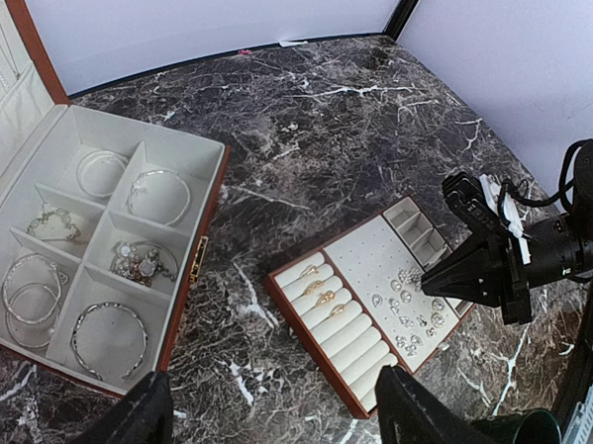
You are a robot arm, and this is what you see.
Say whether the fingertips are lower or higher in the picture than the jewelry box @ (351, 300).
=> lower
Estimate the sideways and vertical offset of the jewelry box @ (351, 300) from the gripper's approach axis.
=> 7.4 cm to the right / 11.2 cm down
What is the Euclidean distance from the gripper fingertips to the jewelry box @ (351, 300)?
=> 22.2 cm
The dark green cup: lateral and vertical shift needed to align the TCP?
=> 21.1 cm to the right / 16.3 cm down
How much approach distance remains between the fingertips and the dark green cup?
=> 3.6 cm
